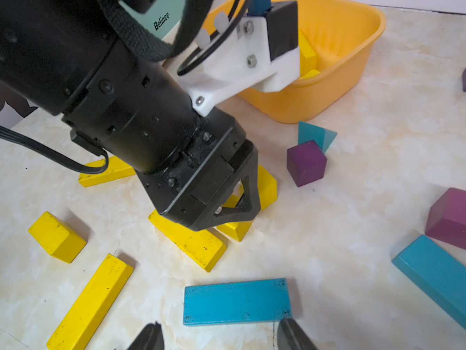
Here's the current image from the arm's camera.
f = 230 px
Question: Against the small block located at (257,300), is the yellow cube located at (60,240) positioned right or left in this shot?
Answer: Left.

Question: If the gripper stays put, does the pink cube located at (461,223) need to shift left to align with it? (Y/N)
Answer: Y.

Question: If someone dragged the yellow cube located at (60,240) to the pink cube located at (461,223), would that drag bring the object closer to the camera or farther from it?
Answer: Closer.

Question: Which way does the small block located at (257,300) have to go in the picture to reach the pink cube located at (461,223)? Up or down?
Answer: Up.

